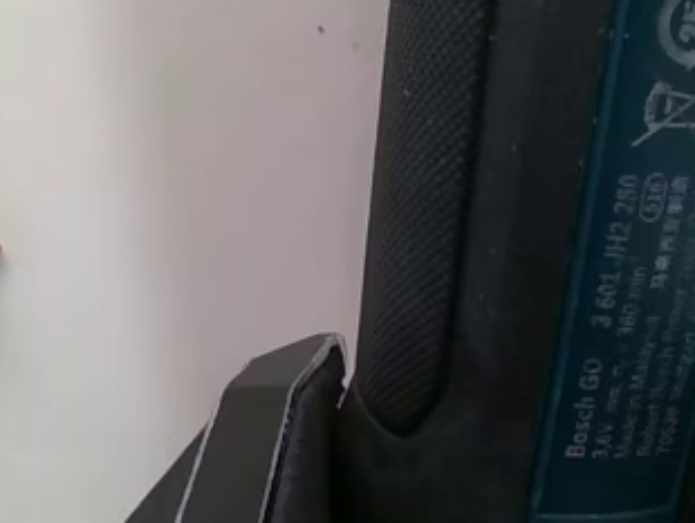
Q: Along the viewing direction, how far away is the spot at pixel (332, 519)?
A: approx. 8.3 centimeters
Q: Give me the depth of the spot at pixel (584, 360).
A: approx. 6.6 centimeters
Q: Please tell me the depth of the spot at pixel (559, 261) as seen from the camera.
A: approx. 6.4 centimeters
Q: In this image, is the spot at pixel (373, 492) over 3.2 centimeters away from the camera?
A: yes
